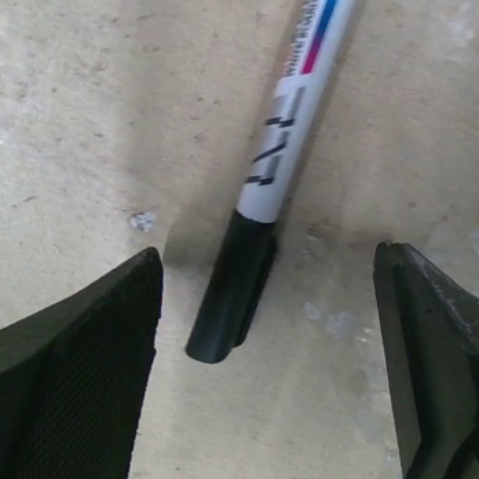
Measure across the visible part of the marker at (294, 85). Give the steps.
True size ≈ 1.0 cm
Edge pixels: (278, 80), (321, 95)
Apparent size = sqrt((321 - 278)^2 + (95 - 80)^2) = 46 px
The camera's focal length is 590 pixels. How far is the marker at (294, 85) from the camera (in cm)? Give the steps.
Depth = focal length * true size / apparent size = 590 * 1.0 / 46 = 12.8 cm
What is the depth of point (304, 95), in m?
0.136
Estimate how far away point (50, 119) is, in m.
0.141
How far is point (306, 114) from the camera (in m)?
0.138
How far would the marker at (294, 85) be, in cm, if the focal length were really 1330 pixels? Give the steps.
Depth = focal length * true size / apparent size = 1330 * 1.0 / 46 = 28.9 cm
